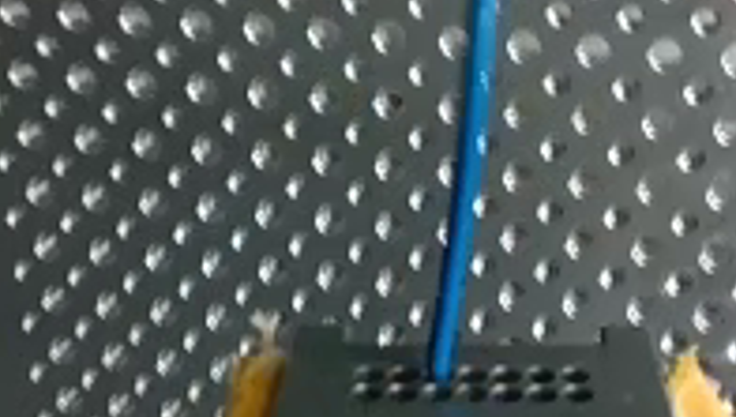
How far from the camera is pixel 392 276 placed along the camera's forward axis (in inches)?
14.35

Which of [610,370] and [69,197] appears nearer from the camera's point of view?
[610,370]

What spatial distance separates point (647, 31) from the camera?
0.311 meters

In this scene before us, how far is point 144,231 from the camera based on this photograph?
1.249ft

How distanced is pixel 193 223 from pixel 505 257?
0.103 meters

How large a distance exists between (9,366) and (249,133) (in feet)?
0.446

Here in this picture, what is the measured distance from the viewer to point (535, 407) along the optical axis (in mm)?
116

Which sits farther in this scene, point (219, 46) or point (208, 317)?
point (208, 317)

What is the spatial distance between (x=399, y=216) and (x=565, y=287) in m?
0.056

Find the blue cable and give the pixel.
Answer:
[471,95]

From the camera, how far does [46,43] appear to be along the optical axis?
36.7cm

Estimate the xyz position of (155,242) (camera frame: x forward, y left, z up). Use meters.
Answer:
(0.381, 0.070, -0.011)

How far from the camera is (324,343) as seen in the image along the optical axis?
132 mm

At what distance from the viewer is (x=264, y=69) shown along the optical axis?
34.8cm

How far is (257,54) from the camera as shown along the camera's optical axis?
0.347 meters

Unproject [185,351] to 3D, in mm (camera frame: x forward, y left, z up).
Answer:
(394, 62, -49)

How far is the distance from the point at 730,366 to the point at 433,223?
0.102 metres
